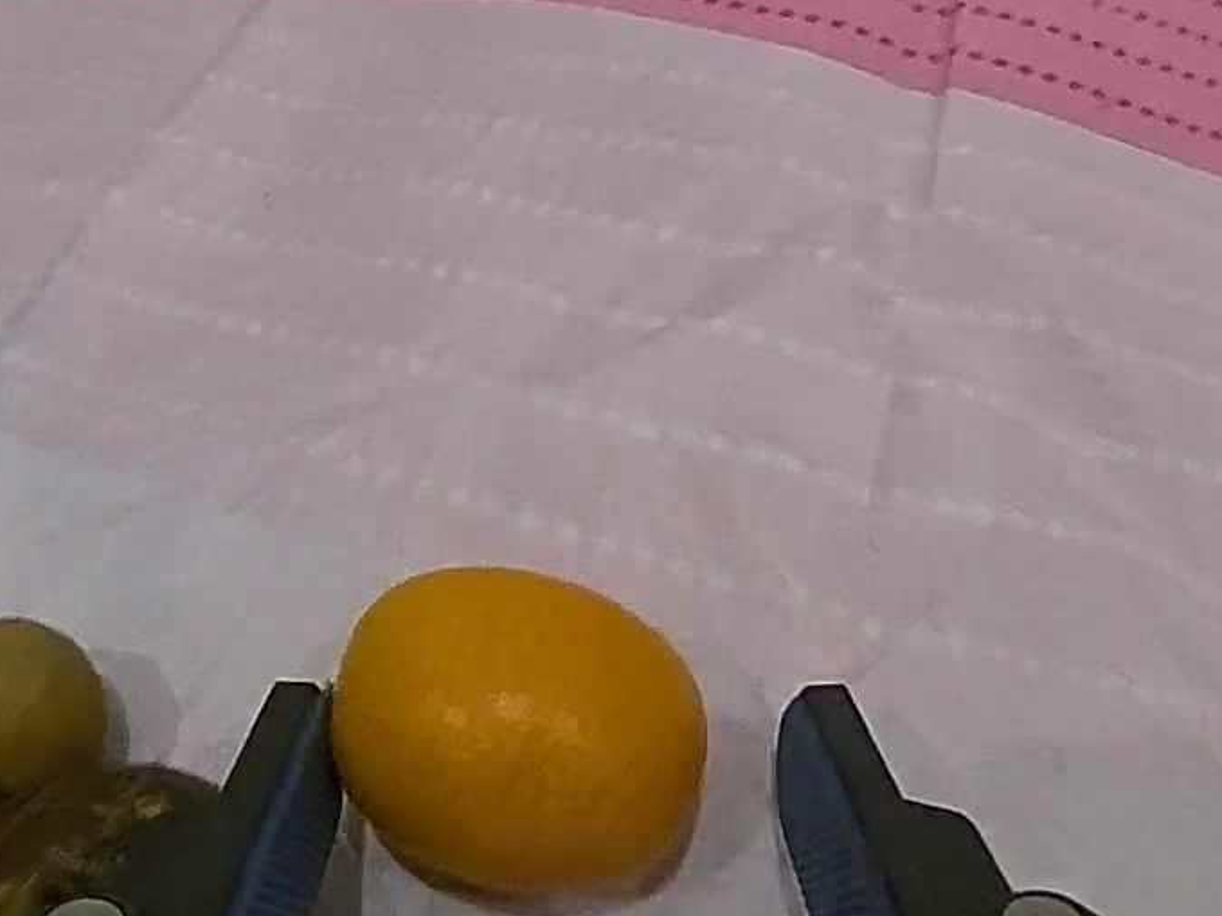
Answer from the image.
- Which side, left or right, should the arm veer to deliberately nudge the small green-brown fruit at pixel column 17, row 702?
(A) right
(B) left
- (B) left
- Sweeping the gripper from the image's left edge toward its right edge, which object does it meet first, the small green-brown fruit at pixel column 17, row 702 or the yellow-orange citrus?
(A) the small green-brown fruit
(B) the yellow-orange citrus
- (A) the small green-brown fruit
